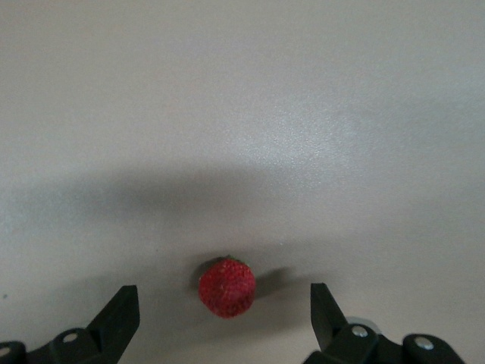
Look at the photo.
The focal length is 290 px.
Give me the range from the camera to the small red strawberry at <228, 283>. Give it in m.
It's 0.160 meters away.
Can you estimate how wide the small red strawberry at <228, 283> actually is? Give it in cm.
Around 3.1 centimeters across.
